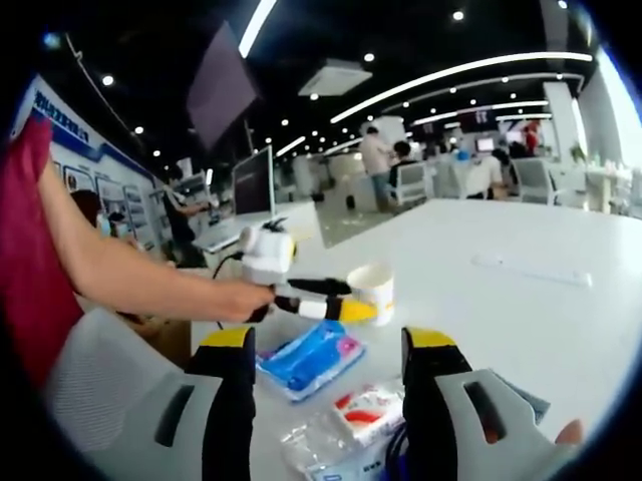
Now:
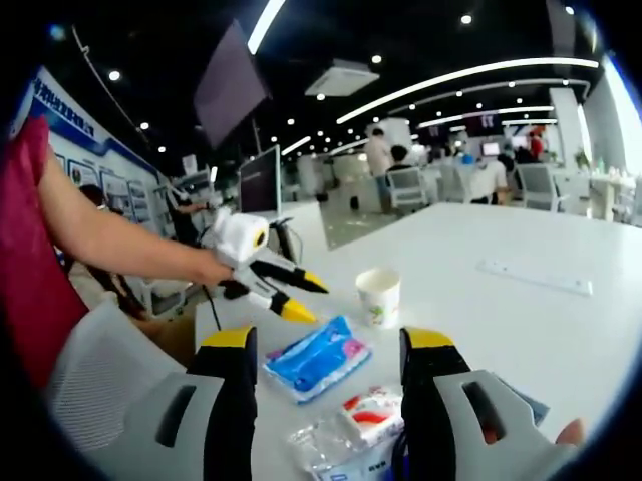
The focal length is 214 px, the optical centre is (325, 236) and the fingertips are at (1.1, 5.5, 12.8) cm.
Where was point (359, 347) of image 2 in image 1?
[353, 345]
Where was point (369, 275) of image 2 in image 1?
[362, 271]
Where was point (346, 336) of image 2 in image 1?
[340, 334]
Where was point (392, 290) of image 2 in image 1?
[385, 286]
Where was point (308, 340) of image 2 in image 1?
[300, 339]
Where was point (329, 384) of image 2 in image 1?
[323, 382]
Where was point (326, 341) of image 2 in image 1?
[319, 339]
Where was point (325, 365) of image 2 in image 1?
[319, 363]
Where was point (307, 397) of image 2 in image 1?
[300, 396]
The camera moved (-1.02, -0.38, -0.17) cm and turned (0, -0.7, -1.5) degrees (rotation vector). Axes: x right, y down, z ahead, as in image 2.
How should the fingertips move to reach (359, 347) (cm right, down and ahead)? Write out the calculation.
Match in image 1: (353, 345)
Lens distortion: too large to triangulate
Estimated depth ≈ 27.9 cm
Right of the camera ≈ 5.0 cm
Down from the camera ≈ 16.3 cm
From the fingertips = (right, down, depth) − fingertips = (5.0, 16.3, 27.9) − (1.1, 5.5, 12.8) = (3.9, 10.8, 15.1) cm
Between the fingers? no
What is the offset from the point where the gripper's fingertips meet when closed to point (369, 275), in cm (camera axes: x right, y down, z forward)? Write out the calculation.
Match in image 1: (362, 271)
Lens distortion: small
Corrected for the turn = (362, 271) rotated by (0, 0.7, 1.5) degrees = (364, 272)
Shift in x = 364 − 369 = -5 px, too small to triangulate
Estimated depth ≈ 34.5 cm
Right of the camera ≈ 7.3 cm
Down from the camera ≈ 6.5 cm
From the fingertips = (right, down, depth) − fingertips = (7.3, 6.5, 34.5) − (1.1, 5.5, 12.8) = (6.2, 1.0, 21.7) cm
Between the fingers? no
